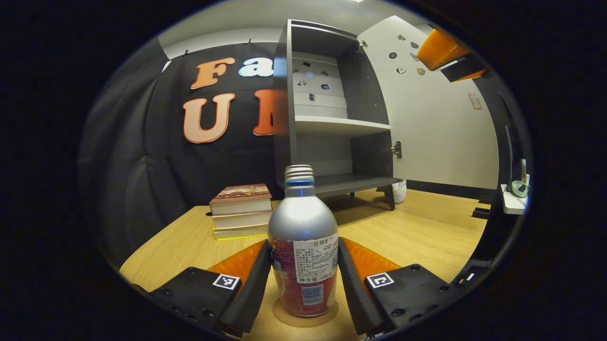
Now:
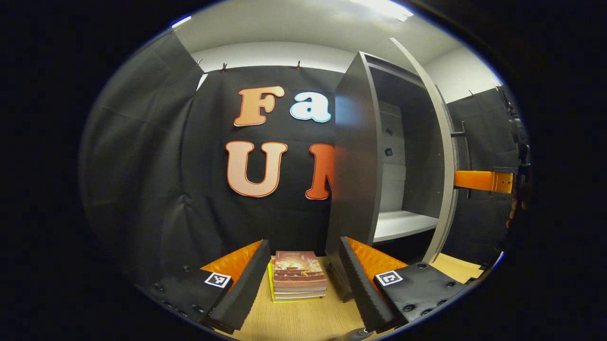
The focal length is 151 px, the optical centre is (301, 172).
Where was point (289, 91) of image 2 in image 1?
[239, 59]
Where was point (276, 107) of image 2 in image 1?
[227, 71]
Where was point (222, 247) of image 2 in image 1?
[181, 203]
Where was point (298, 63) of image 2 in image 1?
[249, 40]
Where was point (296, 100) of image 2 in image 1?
[244, 64]
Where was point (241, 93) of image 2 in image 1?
[198, 66]
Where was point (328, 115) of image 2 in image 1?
[271, 71]
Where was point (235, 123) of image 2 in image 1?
[191, 87]
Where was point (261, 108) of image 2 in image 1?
[214, 73]
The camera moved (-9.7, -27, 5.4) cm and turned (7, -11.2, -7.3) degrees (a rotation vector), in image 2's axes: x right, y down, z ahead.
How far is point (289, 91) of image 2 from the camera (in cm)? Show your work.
Same point in image 1: (239, 59)
Lens distortion: too large to triangulate
Depth ≈ 77.1 cm
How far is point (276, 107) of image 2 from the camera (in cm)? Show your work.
Same point in image 1: (227, 71)
Lens distortion: too large to triangulate
Depth ≈ 75.4 cm
